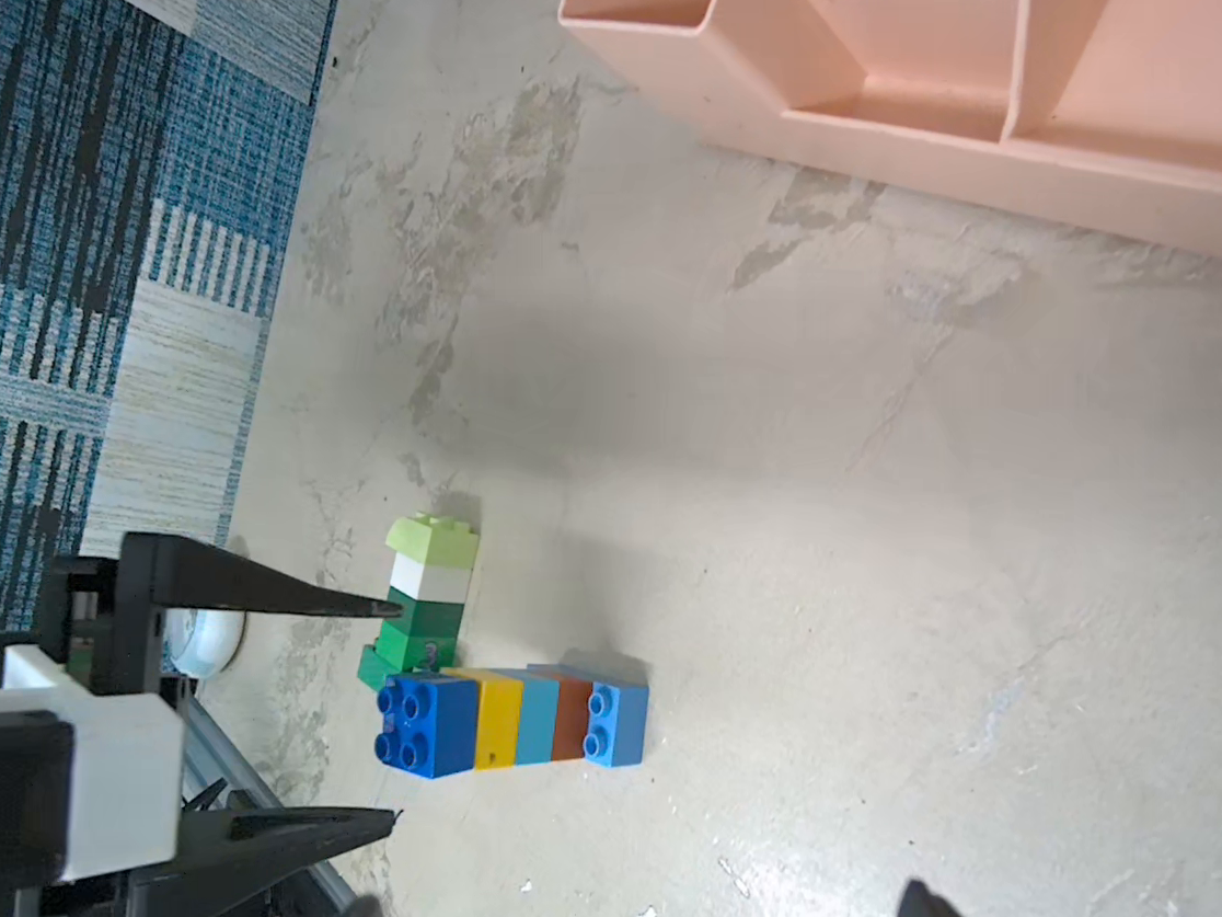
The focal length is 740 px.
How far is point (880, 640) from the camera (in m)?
0.259
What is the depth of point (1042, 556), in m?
0.228
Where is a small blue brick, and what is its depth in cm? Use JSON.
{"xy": [430, 707], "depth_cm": 27.0}
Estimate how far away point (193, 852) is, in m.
0.223
